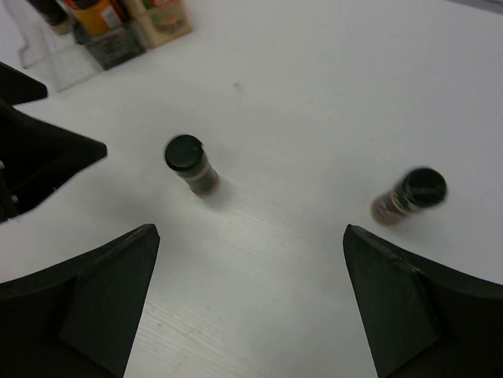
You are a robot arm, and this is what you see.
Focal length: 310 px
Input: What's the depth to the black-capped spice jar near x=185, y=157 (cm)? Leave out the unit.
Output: 30.5
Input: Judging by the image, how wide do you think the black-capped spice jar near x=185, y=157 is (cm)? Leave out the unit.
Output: 3.4
